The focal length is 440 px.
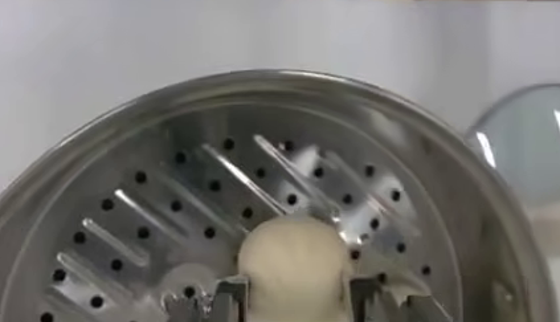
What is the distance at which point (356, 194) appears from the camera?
0.902 feet

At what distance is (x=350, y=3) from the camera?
435 millimetres

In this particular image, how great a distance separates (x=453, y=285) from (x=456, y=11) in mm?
301

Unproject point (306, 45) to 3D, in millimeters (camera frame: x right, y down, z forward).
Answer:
(25, -108, 420)

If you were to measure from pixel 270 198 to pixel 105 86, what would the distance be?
202 mm

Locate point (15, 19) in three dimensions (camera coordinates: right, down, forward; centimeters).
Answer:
(-21.7, -11.5, 35.9)

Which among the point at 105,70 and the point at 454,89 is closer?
the point at 105,70

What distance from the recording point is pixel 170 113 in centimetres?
24.1

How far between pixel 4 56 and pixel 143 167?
0.683 feet

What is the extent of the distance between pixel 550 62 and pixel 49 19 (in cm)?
50.3

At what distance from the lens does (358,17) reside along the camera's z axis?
43.6 centimetres

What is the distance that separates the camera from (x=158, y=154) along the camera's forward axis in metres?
0.243

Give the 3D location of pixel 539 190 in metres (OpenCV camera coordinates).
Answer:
(0.286, 0.032, 0.479)

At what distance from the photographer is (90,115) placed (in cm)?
37.2

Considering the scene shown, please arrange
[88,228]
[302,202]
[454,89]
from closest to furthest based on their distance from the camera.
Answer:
[88,228] < [302,202] < [454,89]

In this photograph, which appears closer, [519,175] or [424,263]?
[424,263]

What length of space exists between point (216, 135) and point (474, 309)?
19.7cm

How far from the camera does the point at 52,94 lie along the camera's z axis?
1.195ft

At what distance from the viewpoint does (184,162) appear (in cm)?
24.9

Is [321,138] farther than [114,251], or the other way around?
[321,138]

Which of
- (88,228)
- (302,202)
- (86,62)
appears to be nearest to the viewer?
(88,228)

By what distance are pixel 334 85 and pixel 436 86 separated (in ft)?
0.963

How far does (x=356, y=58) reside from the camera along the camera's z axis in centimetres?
43.3
